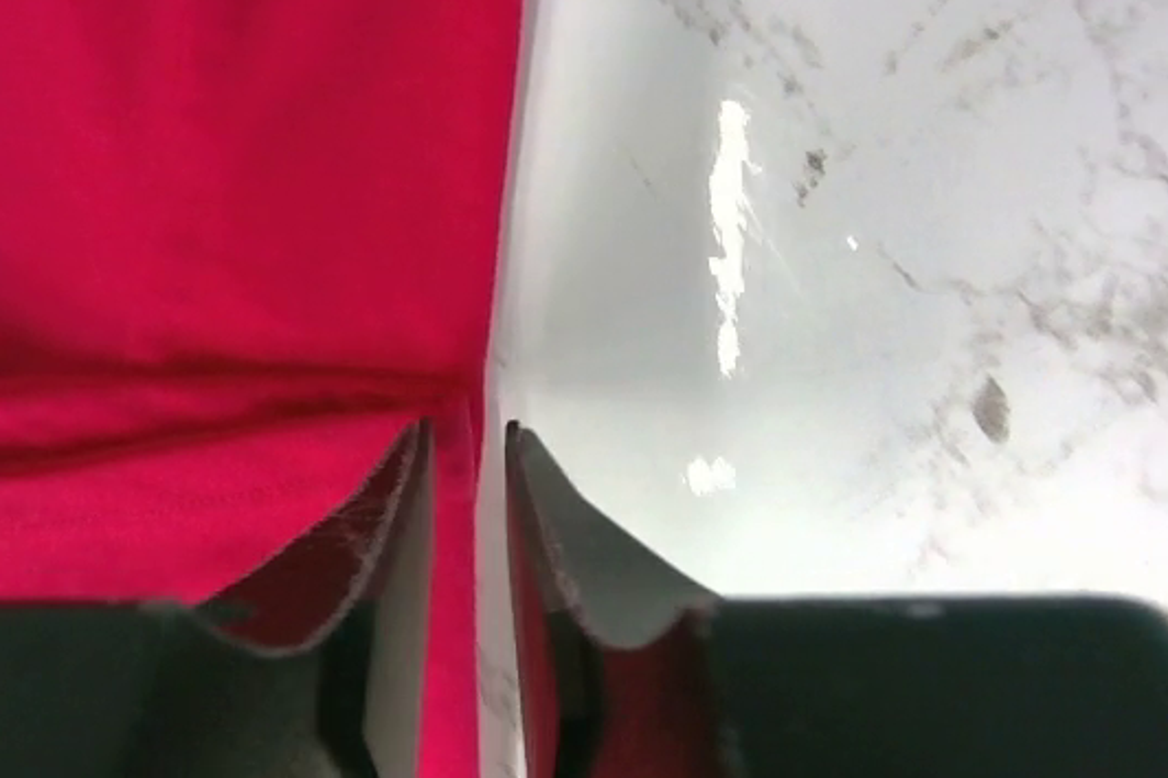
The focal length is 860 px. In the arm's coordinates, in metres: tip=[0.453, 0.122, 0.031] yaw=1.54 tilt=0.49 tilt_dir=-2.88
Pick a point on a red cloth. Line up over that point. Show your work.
Red cloth: pixel (146, 80)
Going straight down, the gripper lands at: (475, 417)
Error right in the picture ~ -0.055 m
Error up in the picture ~ 0.060 m
Picture right, in the arm's axes = (cos(yaw), sin(yaw)) = (cos(1.54), sin(1.54)) = (0.031, 1.000)
Picture up, in the arm's axes = (-sin(yaw), cos(yaw)) = (-1.000, 0.031)
Move = error right * picture right + error up * picture up = -0.055 * (0.031, 1.000) + 0.060 * (-1.000, 0.031) = (-0.062, -0.053) m
New position = tip + move = (0.453, 0.122) + (-0.062, -0.053) = (0.391, 0.069) m
Distance to move = sqrt((-0.062)**2 + (-0.053)**2) = 0.082 m
Already lined up (within 0.02 m)? 0.082 >= 0.02, so no
